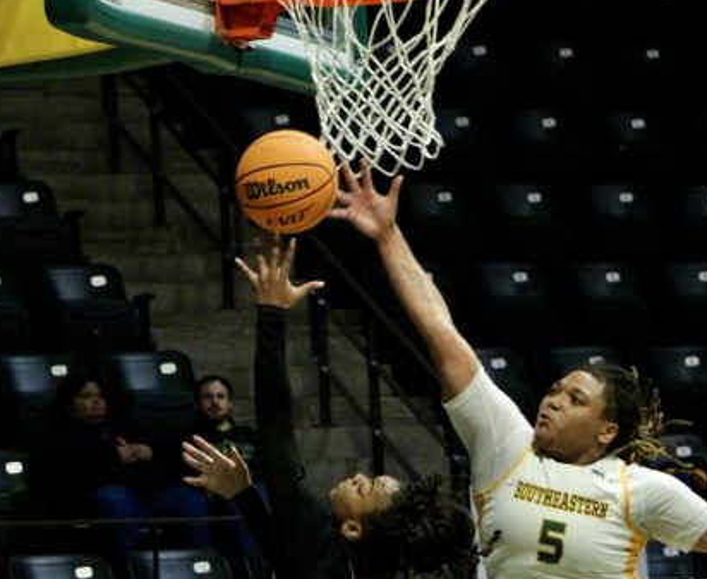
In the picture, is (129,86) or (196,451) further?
(129,86)

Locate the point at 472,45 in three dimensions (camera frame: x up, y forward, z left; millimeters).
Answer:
(1696, 25728, -830)

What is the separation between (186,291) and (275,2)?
9.39m

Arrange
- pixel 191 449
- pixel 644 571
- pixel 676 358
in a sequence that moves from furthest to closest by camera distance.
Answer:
1. pixel 676 358
2. pixel 644 571
3. pixel 191 449

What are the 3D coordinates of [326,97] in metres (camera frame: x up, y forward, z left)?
(0.70, 13.51, 0.10)

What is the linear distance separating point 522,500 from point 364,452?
10369mm

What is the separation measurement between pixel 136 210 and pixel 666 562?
4976mm

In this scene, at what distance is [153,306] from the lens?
22.5 meters

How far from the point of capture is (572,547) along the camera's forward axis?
1052 cm

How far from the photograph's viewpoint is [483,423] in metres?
10.6

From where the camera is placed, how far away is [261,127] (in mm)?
22907

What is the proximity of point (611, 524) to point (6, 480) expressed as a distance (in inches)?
323

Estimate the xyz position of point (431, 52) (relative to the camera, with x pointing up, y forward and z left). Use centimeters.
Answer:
(86, 1340, -28)

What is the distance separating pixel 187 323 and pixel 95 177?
4.61 feet

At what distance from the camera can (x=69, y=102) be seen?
24.1 meters

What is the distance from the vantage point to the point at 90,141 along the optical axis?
2369 cm

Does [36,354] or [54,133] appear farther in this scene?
[54,133]

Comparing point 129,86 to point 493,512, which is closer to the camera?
point 493,512

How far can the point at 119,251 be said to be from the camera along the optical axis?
900 inches

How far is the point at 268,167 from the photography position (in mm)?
11389

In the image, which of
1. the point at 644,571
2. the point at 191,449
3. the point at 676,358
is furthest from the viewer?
the point at 676,358

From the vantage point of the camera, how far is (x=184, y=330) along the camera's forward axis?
22.1 m

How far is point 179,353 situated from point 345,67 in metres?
6.79
